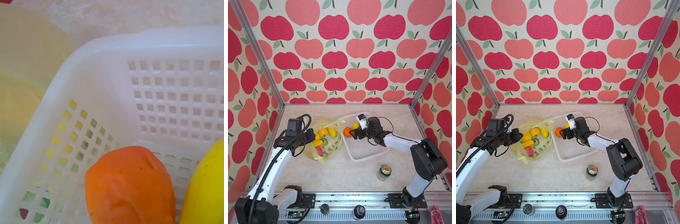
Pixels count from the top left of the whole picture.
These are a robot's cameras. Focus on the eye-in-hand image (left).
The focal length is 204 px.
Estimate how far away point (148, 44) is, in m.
0.15
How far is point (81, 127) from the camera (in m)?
0.18
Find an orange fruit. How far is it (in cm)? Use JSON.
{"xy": [129, 196], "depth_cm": 12.7}
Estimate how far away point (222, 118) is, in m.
0.17
